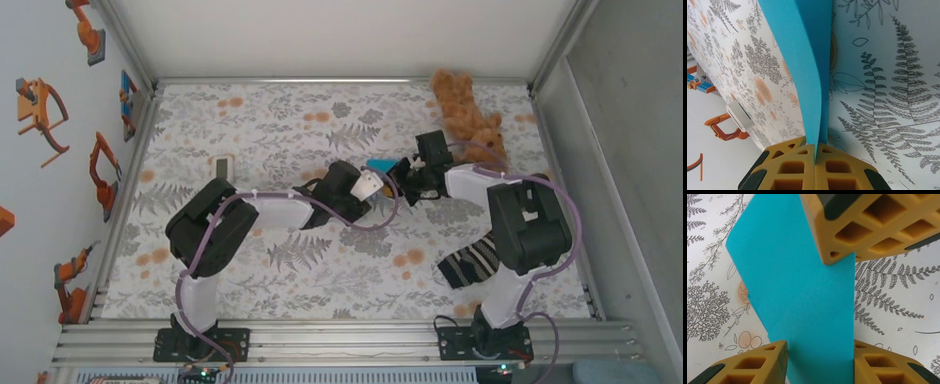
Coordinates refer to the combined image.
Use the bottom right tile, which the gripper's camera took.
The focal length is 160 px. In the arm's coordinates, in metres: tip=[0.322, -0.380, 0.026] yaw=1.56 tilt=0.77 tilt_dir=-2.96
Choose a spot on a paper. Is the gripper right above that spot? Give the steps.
Paper: pixel (801, 285)
Going straight down, the gripper lands at: (814, 347)
Error right in the picture ≈ -0.004 m
Error up in the picture ≈ 0.036 m
Picture right, in the arm's axes = (cos(yaw), sin(yaw)) = (cos(1.56), sin(1.56)) = (0.011, 1.000)
Picture up, in the arm's axes = (-sin(yaw), cos(yaw)) = (-1.000, 0.011)
Move = error right · picture right + error up · picture up = -0.004 · (0.011, 1.000) + 0.036 · (-1.000, 0.011) = (-0.036, -0.004) m
Target = tip + move = (0.322, -0.380) + (-0.036, -0.004) = (0.286, -0.384) m
Length of the move = √((-0.036)² + (-0.004)²) = 0.036 m
Lined up (within 0.02 m)? 0.036 ≥ 0.02, so no
